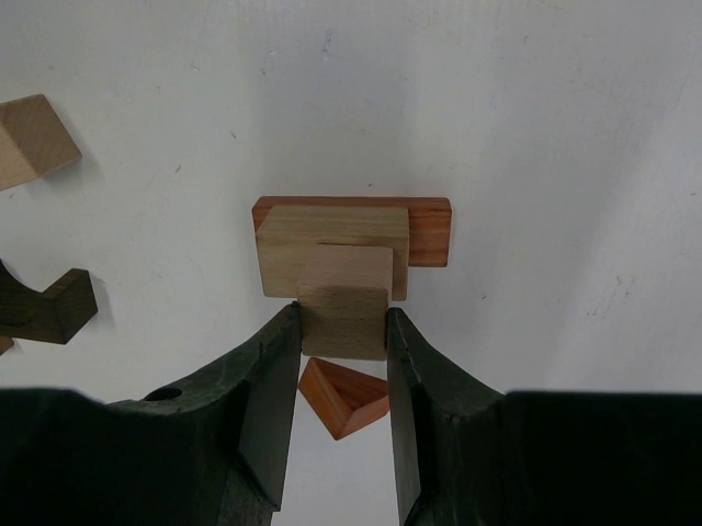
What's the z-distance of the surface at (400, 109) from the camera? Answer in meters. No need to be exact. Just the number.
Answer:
0.18
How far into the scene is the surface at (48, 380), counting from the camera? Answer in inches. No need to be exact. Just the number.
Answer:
11
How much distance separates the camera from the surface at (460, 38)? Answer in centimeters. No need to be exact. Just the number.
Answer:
16
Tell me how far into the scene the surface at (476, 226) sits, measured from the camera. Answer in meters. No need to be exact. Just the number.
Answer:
0.20
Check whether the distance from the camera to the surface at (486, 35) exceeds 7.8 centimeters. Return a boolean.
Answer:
True
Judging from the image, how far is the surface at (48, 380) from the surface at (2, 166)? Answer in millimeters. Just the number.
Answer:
175
